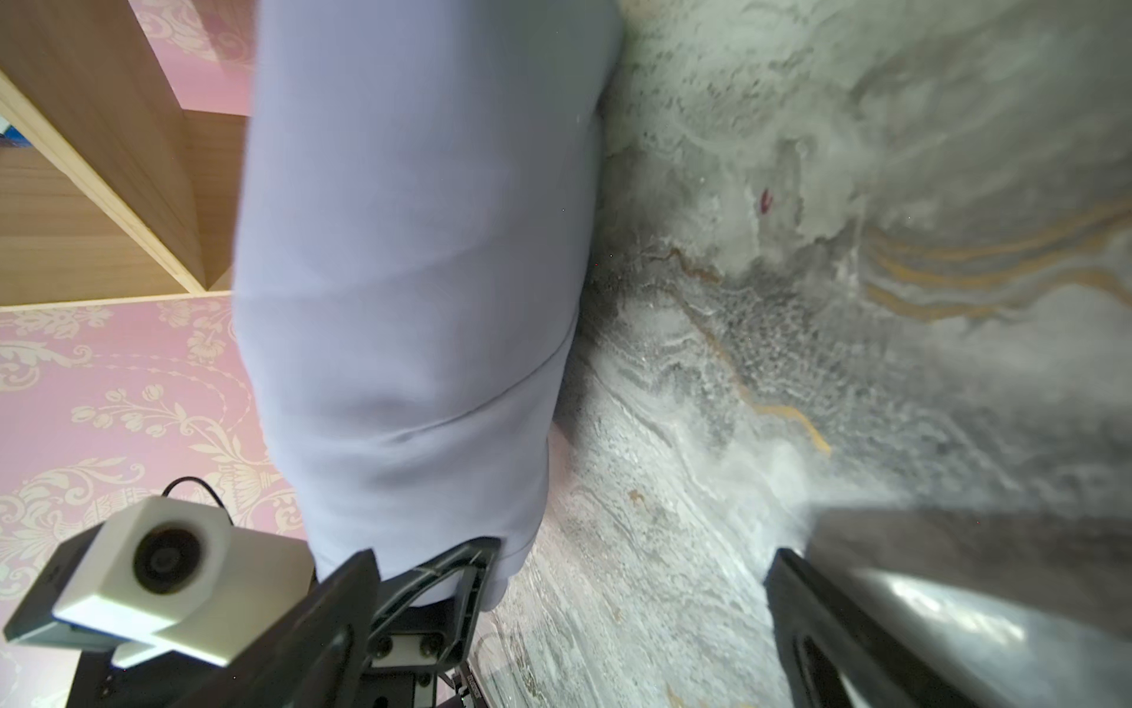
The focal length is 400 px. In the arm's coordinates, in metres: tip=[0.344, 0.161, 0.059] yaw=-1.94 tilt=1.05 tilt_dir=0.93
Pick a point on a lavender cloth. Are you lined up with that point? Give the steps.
Lavender cloth: at (426, 134)
Spot straight below the gripper: (715, 506)
Gap right in the image ~ -0.016 m
Gap up in the image ~ 0.090 m
Image right, in the arm's axes = (cos(yaw), sin(yaw)) = (cos(-1.94), sin(-1.94)) = (-0.361, -0.933)
Image up, in the arm's axes = (-sin(yaw), cos(yaw)) = (0.933, -0.361)
Move = gap right * image right + gap up * image up = -0.016 * (-0.361, -0.933) + 0.090 * (0.933, -0.361) = (0.090, -0.018) m
Target = tip + move = (0.344, 0.161) + (0.090, -0.018) = (0.434, 0.143) m
Distance to move = sqrt(0.090**2 + (-0.018)**2) = 0.092 m
Lined up (within 0.02 m)? 0.092 >= 0.02, so no
